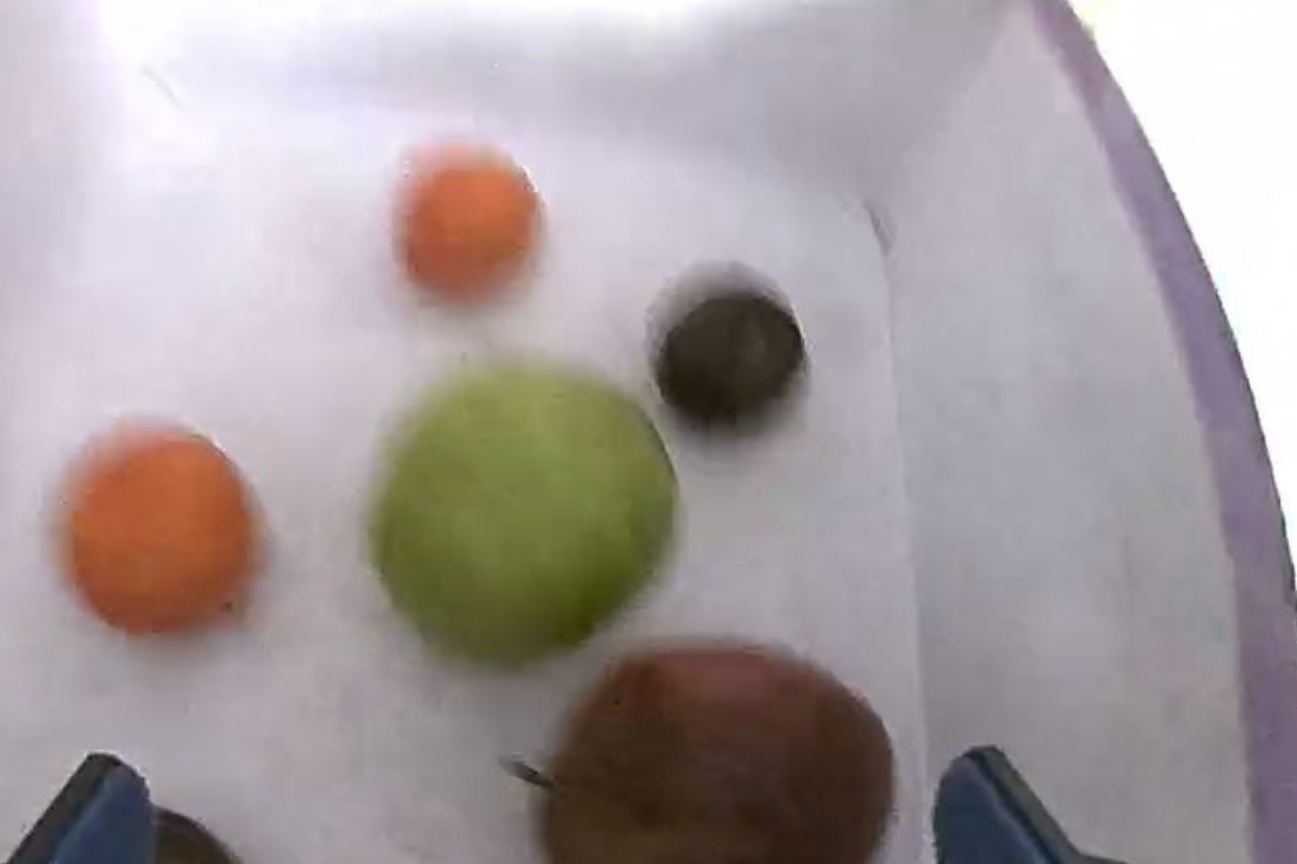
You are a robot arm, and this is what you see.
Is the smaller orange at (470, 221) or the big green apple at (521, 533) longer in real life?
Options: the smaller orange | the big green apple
the big green apple
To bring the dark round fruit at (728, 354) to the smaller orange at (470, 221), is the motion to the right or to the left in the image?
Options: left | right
left
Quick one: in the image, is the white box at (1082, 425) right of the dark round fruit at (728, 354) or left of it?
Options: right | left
right
